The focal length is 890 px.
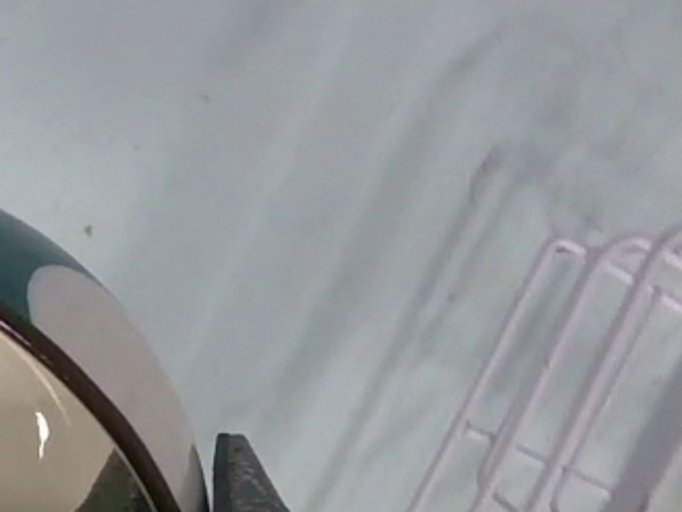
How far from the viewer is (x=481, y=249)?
0.29m

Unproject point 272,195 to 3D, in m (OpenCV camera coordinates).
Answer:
(-0.021, -0.017, 0.262)

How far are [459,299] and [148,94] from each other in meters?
0.12

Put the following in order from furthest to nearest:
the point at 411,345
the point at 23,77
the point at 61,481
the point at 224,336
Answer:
the point at 411,345 → the point at 224,336 → the point at 23,77 → the point at 61,481

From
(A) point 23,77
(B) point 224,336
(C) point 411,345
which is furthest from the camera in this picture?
(C) point 411,345

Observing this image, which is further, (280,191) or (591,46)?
(591,46)

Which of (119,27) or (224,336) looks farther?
(224,336)

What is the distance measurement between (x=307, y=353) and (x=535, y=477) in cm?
9.7

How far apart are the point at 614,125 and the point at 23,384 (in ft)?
0.72

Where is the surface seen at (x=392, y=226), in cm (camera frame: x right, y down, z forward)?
(1.5, -0.8, 27.7)

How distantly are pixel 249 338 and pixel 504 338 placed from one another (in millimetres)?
86

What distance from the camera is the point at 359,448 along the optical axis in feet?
0.93

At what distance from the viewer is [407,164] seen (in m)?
0.28

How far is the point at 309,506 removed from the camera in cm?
28.0

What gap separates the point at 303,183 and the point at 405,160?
32 mm

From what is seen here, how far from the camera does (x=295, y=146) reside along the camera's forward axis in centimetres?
26.3

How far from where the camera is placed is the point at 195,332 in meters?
0.26

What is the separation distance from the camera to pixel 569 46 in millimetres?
291

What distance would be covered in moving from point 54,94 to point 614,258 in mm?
185

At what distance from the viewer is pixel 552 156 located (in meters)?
0.29

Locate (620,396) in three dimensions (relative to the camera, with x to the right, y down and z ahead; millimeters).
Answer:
(94, 49, 318)

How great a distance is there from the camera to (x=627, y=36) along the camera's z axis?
29.8 centimetres

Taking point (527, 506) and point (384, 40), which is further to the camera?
point (527, 506)
